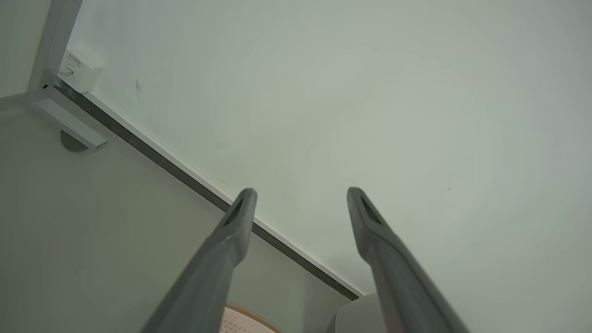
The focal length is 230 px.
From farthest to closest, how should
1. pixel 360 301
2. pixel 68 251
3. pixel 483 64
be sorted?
pixel 360 301, pixel 483 64, pixel 68 251

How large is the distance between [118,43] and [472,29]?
2.882ft

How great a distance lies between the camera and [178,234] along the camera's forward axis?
0.628 m

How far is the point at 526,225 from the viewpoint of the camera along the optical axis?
735mm

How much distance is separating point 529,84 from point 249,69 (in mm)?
722

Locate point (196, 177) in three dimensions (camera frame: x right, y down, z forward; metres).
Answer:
(-0.326, 0.001, 0.736)

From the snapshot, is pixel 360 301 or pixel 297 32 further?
pixel 360 301

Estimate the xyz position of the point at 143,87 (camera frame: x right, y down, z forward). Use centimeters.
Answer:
(-42.8, -25.2, 61.3)

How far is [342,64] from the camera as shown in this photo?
55.7 centimetres

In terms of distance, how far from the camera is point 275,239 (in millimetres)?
856

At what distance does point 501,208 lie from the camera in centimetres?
71.9

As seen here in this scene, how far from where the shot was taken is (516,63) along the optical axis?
52.1 cm

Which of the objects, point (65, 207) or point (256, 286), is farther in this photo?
point (256, 286)

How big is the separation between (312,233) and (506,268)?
0.772 m

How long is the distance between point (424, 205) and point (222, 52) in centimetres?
76.1

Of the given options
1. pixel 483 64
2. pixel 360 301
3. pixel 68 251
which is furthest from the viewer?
pixel 360 301

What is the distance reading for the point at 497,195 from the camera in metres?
0.699

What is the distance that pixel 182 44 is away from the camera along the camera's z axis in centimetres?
55.5

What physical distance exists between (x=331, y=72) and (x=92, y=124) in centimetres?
69.2

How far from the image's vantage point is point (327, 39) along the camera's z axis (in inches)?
20.94

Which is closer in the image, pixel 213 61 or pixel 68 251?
pixel 68 251

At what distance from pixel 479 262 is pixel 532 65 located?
696 mm

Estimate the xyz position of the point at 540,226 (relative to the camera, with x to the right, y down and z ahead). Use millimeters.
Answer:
(847, 173, 731)
